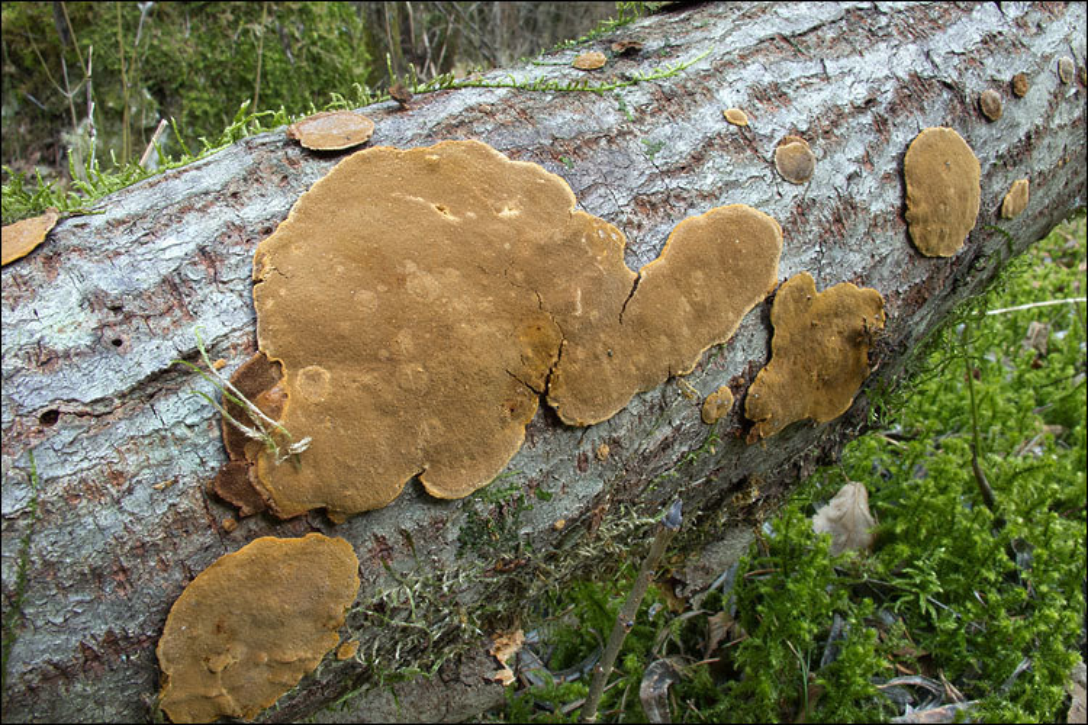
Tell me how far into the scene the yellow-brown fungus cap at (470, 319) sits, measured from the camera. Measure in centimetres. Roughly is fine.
20
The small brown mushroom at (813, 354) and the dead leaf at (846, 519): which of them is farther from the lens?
dead leaf
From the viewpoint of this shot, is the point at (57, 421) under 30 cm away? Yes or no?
yes
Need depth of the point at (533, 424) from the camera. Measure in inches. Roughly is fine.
8
